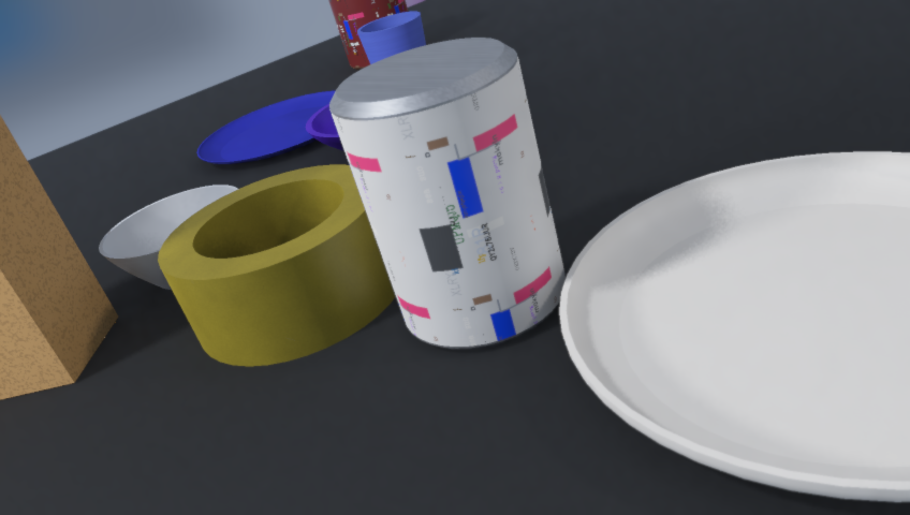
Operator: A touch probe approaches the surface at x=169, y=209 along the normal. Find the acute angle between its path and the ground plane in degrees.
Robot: Roughly 24 degrees.
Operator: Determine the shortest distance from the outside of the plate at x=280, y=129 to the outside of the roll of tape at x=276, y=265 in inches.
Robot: Roughly 6.4 inches.
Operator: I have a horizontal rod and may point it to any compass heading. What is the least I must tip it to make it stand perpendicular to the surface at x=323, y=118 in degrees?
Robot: Roughly 34 degrees.
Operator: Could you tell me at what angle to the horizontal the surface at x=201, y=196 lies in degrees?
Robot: Roughly 68 degrees.
